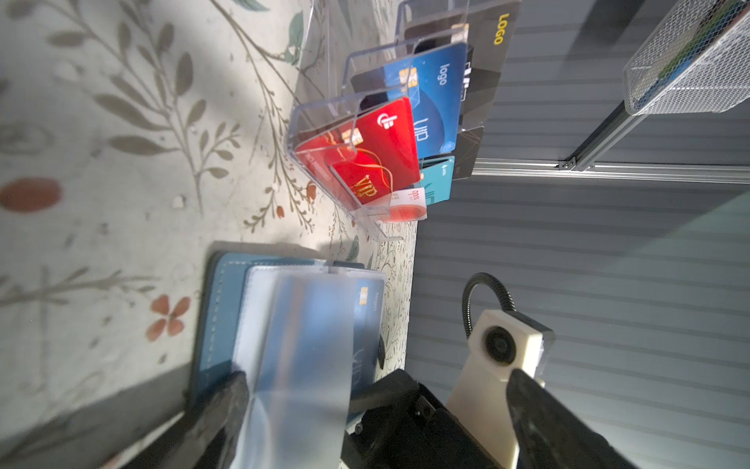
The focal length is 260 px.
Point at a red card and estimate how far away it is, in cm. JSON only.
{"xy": [376, 171], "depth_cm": 16.1}
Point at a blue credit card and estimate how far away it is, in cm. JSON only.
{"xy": [438, 65], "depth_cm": 12.3}
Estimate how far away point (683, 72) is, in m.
0.326
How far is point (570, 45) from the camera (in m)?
0.451
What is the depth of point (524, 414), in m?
0.083
